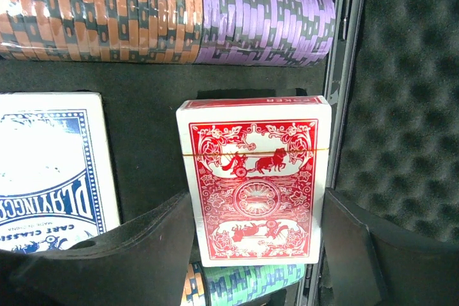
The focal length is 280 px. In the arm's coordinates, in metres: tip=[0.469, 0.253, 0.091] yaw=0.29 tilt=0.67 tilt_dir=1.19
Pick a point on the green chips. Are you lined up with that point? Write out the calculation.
Green chips: pixel (247, 280)
Where the gripper would land, going straight down: (247, 188)
Offset right in the image ≈ -0.002 m
Offset up in the image ≈ -0.065 m
Image right, in the arm's axes = (cos(yaw), sin(yaw)) = (cos(0.29), sin(0.29)) = (0.958, 0.286)
Image up, in the arm's axes = (-sin(yaw), cos(yaw)) = (-0.286, 0.958)
Move = offset right * image right + offset up * image up = -0.002 * (0.958, 0.286) + (-0.065) * (-0.286, 0.958) = (0.017, -0.063) m
New position = tip + move = (0.469, 0.253) + (0.017, -0.063) = (0.486, 0.190) m
Length of the move = sqrt(0.017^2 + (-0.063)^2) = 0.065 m
Lined up (within 0.02 m)? 0.065 >= 0.02, so no
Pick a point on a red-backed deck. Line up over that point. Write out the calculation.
Red-backed deck: pixel (254, 159)
Where the gripper would land, going straight down: (247, 188)
Offset right in the image ≈ -0.005 m (measured parallel to the ground, though from here the point appears right of the landing spot)
Offset up in the image ≈ 0.025 m
Image right, in the arm's axes = (cos(yaw), sin(yaw)) = (cos(0.29), sin(0.29)) = (0.958, 0.286)
Image up, in the arm's axes = (-sin(yaw), cos(yaw)) = (-0.286, 0.958)
Move = offset right * image right + offset up * image up = -0.005 * (0.958, 0.286) + 0.025 * (-0.286, 0.958) = (-0.012, 0.023) m
New position = tip + move = (0.469, 0.253) + (-0.012, 0.023) = (0.457, 0.276) m
Length of the move = sqrt((-0.012)^2 + 0.023^2) = 0.026 m
Already lined up (within 0.02 m)? 0.026 >= 0.02, so no
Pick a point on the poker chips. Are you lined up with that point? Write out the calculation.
Poker chips: pixel (164, 29)
Where the gripper would land, going straight down: (247, 188)
Offset right in the image ≈ -0.035 m
Offset up in the image ≈ 0.077 m
Image right, in the arm's axes = (cos(yaw), sin(yaw)) = (cos(0.29), sin(0.29)) = (0.958, 0.286)
Image up, in the arm's axes = (-sin(yaw), cos(yaw)) = (-0.286, 0.958)
Move = offset right * image right + offset up * image up = -0.035 * (0.958, 0.286) + 0.077 * (-0.286, 0.958) = (-0.056, 0.064) m
New position = tip + move = (0.469, 0.253) + (-0.056, 0.064) = (0.413, 0.317) m
Length of the move = sqrt((-0.056)^2 + 0.064^2) = 0.085 m
Lined up (within 0.02 m)? 0.085 >= 0.02, so no
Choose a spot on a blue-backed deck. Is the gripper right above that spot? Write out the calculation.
Blue-backed deck: pixel (46, 166)
Where the gripper would land, going straight down: (247, 188)
Offset right in the image ≈ -0.085 m
Offset up in the image ≈ 0.025 m
Image right, in the arm's axes = (cos(yaw), sin(yaw)) = (cos(0.29), sin(0.29)) = (0.958, 0.286)
Image up, in the arm's axes = (-sin(yaw), cos(yaw)) = (-0.286, 0.958)
Move = offset right * image right + offset up * image up = -0.085 * (0.958, 0.286) + 0.025 * (-0.286, 0.958) = (-0.089, 0.000) m
New position = tip + move = (0.469, 0.253) + (-0.089, 0.000) = (0.380, 0.253) m
Length of the move = sqrt((-0.089)^2 + 0.000^2) = 0.089 m
Lined up (within 0.02 m)? 0.089 >= 0.02, so no
